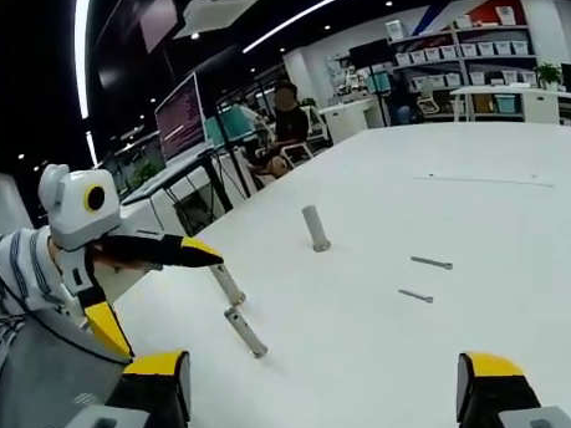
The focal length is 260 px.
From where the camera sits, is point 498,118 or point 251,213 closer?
point 251,213

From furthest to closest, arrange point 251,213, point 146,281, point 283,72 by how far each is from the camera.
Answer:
point 283,72
point 251,213
point 146,281

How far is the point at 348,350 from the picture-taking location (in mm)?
209

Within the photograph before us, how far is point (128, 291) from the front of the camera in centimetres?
51.0

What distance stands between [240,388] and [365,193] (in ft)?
1.361

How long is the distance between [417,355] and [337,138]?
12.160 ft

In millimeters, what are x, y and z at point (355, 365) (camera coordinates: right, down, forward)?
(57, 128, 192)

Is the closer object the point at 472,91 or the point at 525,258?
the point at 525,258

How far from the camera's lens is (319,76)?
18.313 feet

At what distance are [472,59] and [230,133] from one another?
4.460 meters

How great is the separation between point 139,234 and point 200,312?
0.155 m

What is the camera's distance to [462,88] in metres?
2.386

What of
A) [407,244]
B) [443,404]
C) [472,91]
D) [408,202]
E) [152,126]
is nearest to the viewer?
[443,404]

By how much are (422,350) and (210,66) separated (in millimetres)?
2130

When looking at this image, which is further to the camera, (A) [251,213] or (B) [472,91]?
(B) [472,91]

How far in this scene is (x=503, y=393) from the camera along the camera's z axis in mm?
70

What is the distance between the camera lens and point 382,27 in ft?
13.905

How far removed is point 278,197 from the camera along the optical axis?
0.673 m

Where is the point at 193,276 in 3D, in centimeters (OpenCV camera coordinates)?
(-17.0, 11.1, 45.2)

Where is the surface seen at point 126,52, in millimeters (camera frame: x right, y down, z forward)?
(-2423, -2452, 2857)

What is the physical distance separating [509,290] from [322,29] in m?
6.414

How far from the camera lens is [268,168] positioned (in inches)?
100.40

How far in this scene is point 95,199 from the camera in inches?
7.79
